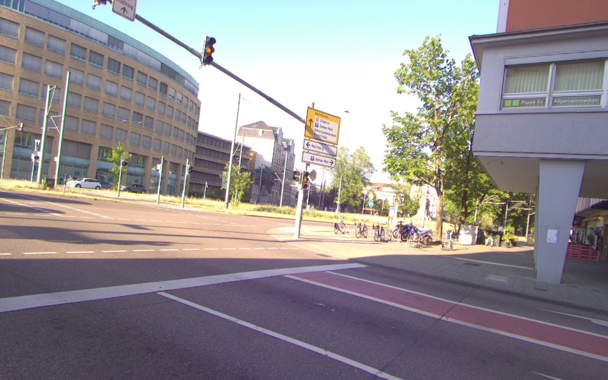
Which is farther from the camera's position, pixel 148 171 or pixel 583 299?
pixel 148 171

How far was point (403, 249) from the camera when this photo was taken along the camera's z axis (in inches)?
761

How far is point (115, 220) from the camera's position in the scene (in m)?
14.5

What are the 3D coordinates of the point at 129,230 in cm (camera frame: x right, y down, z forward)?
(-554, 127, 1191)

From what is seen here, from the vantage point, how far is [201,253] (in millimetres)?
9512

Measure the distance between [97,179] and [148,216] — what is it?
52.5 meters

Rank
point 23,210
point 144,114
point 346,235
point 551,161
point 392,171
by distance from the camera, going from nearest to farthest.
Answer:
point 551,161 < point 23,210 < point 346,235 < point 392,171 < point 144,114

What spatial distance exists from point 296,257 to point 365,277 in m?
2.61

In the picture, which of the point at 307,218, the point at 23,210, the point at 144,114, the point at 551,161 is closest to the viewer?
the point at 551,161

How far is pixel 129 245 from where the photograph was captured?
9.21 meters

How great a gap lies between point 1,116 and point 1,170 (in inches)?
285

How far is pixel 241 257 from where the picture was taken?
32.0 feet

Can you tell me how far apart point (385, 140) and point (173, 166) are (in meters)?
62.4

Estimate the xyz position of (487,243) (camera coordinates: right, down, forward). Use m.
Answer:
(16.93, 4.76, 33.37)

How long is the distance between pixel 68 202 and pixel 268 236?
10.8 m

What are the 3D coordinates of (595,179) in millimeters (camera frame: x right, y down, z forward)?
(12188, -417, 15108)

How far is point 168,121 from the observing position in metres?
75.7

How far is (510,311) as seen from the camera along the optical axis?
7764 millimetres

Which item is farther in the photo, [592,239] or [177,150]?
[177,150]

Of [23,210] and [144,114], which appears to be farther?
[144,114]

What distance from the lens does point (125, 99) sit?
66082 millimetres

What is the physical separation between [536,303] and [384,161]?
18710 mm

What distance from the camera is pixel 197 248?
10.2m
